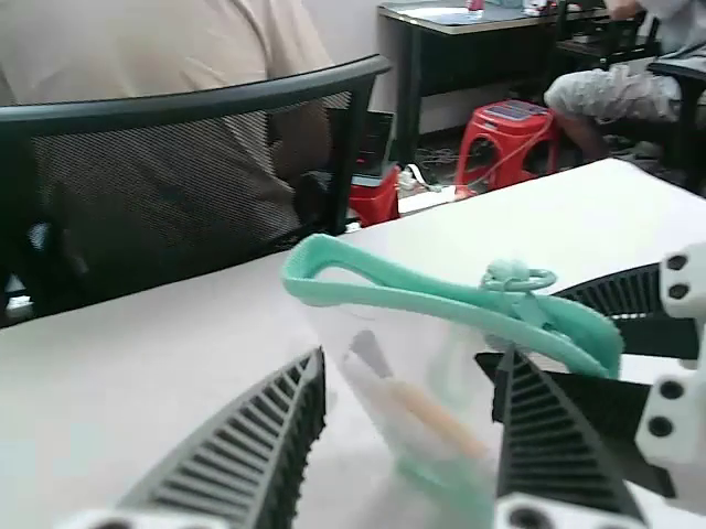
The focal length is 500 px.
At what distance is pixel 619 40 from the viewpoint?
1871 mm

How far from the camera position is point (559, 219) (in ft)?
1.84

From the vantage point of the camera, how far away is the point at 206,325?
49.8cm

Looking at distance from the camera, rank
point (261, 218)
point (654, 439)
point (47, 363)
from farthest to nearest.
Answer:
point (261, 218) → point (47, 363) → point (654, 439)

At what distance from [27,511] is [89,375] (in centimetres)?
13.3

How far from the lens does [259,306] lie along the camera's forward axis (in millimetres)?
510

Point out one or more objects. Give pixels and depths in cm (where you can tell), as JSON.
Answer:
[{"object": "red stool", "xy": [513, 126], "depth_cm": 198.5}, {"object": "pouch", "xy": [441, 299]}, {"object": "black mesh chair", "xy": [167, 165]}]

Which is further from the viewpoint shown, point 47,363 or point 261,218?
point 261,218

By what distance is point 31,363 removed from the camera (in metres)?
0.49

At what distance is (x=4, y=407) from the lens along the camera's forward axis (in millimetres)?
444

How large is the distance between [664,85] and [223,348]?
169.6 cm

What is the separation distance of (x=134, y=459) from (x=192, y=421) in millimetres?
48

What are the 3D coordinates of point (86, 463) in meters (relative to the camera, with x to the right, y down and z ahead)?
(-0.205, 0.150, 0.382)

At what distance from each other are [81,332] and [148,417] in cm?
16.7

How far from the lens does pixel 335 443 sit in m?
0.37

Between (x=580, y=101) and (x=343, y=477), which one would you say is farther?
(x=580, y=101)

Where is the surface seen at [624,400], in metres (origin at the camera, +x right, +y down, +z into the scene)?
(0.080, 0.040, 0.149)

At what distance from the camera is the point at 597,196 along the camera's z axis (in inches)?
23.08
